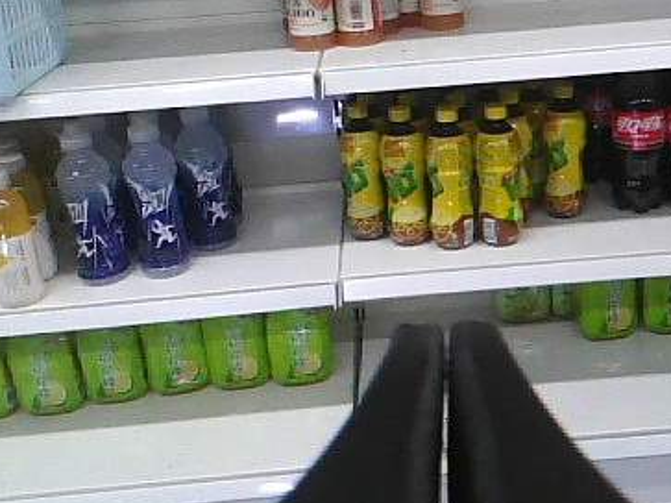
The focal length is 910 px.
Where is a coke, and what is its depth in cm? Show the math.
Location: (638, 102)
Edges: (612, 143), (664, 143)
Span in the image = 664 − 612 = 52 px
Real span ≈ 7.5 cm
Depth = focal length × real span / span in the image = 910 × 7.5 / 52 = 131.2 cm
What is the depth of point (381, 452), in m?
0.08
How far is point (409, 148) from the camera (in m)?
1.28
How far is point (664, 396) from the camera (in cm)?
137.3
